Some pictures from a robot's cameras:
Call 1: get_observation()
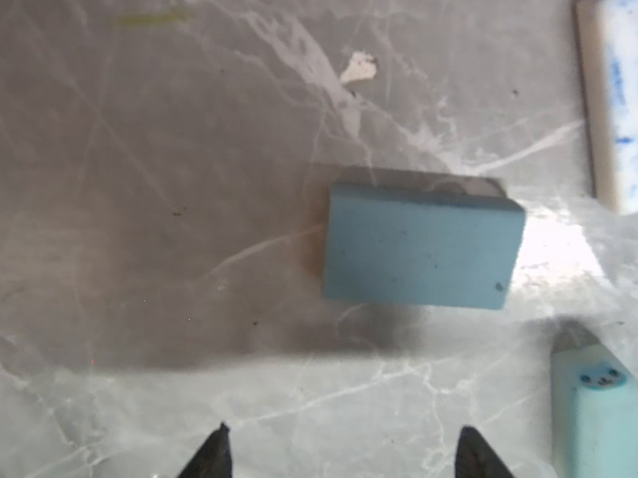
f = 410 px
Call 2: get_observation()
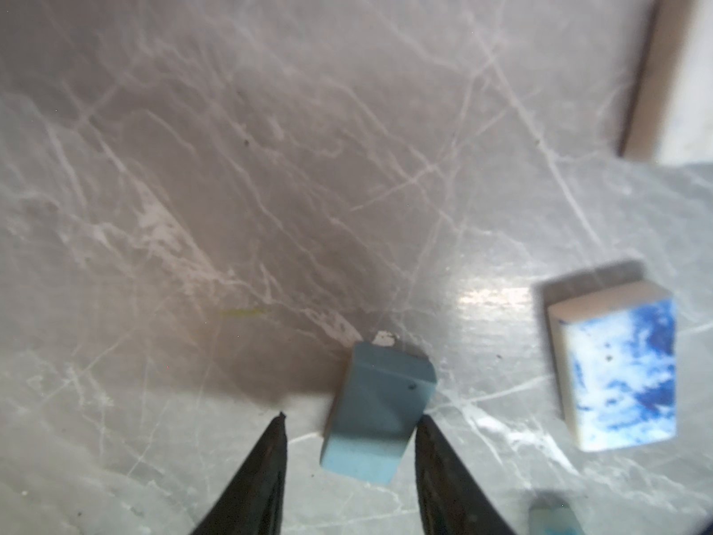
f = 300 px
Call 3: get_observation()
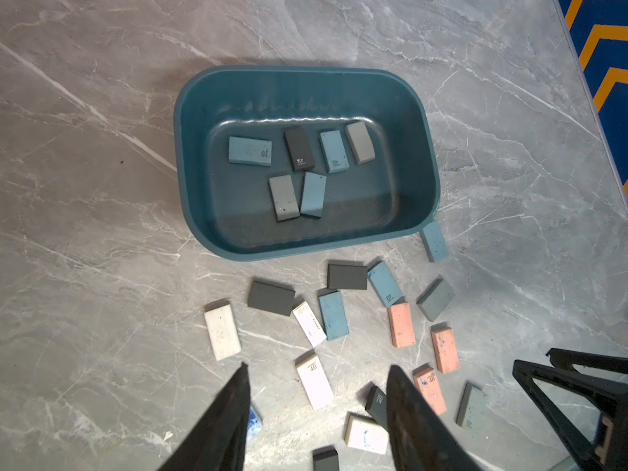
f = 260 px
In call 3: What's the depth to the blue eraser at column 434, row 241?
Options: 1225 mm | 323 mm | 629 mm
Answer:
323 mm
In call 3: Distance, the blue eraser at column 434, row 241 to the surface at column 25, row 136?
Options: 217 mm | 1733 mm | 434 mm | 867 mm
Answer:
434 mm
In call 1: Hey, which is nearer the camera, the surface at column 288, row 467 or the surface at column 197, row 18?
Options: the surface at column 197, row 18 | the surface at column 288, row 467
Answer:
the surface at column 197, row 18
